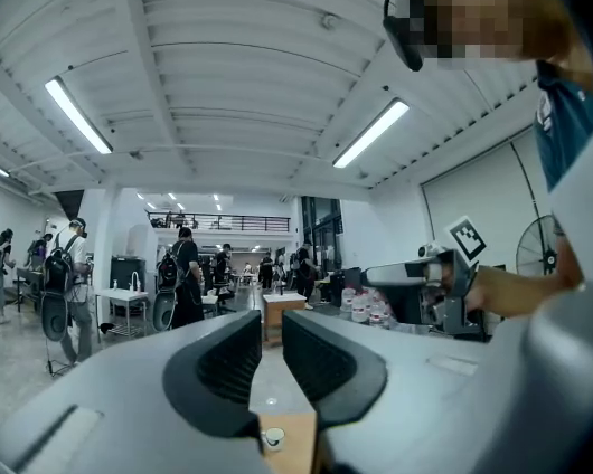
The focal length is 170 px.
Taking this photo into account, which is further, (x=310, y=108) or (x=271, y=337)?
(x=271, y=337)

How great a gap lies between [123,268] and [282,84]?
2.98m

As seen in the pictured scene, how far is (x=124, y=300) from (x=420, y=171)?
14.037 ft

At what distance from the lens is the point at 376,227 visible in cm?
318.5

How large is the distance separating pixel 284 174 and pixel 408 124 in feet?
5.82

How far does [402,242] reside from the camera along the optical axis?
2.65 meters

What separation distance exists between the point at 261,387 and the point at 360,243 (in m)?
3.15

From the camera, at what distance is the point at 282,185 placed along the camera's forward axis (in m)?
2.53

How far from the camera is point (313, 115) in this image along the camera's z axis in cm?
140.5

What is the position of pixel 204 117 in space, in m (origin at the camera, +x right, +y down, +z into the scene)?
(-0.838, -1.136, 1.230)

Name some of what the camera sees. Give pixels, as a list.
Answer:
- small white cup [274,437]

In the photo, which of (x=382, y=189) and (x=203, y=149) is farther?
(x=382, y=189)

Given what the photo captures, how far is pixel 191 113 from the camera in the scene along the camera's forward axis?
1.14 metres

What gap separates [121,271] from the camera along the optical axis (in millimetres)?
1621

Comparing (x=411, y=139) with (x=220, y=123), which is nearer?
(x=220, y=123)

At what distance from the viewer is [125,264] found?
170.2 centimetres

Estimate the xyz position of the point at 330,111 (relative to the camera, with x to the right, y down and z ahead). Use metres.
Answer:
(0.350, -1.172, 1.359)

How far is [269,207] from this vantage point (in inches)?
192.88
